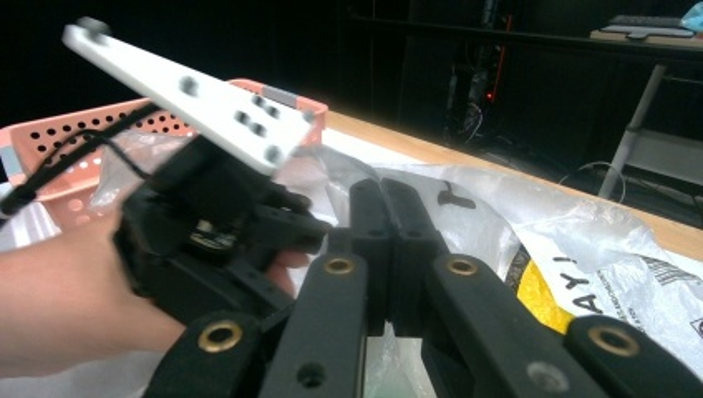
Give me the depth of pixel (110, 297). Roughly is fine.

I'd estimate 15 centimeters.

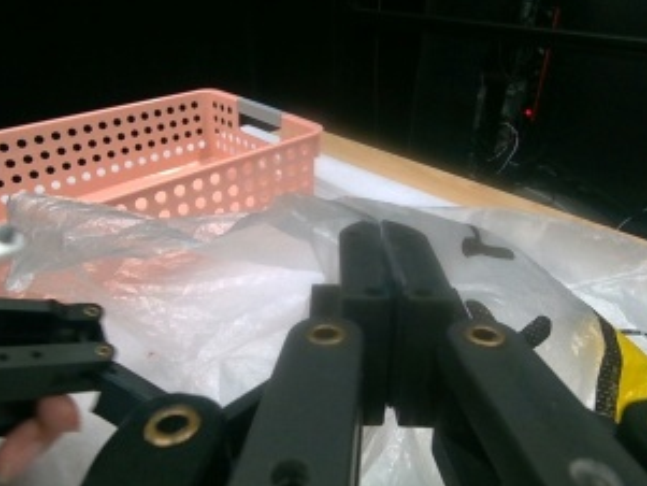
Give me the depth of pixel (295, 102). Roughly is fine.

I'd estimate 132 centimeters.

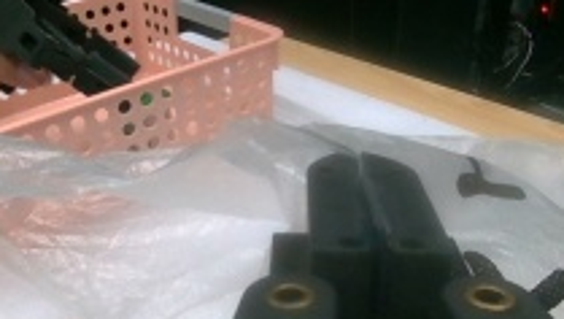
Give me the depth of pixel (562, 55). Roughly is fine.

I'd estimate 189 centimeters.

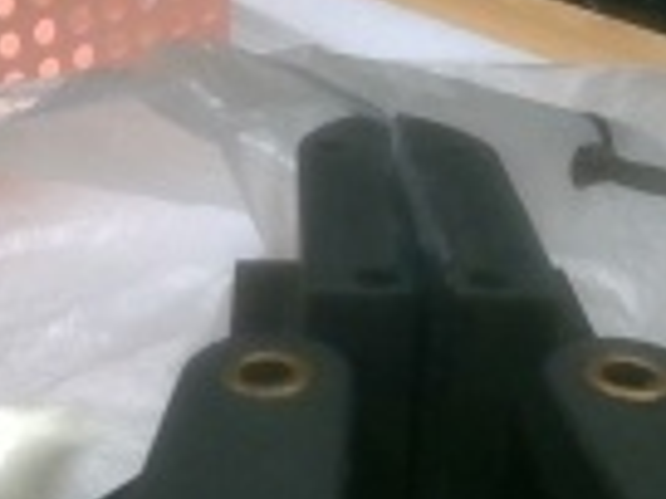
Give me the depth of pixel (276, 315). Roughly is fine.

I'd estimate 9 centimeters.

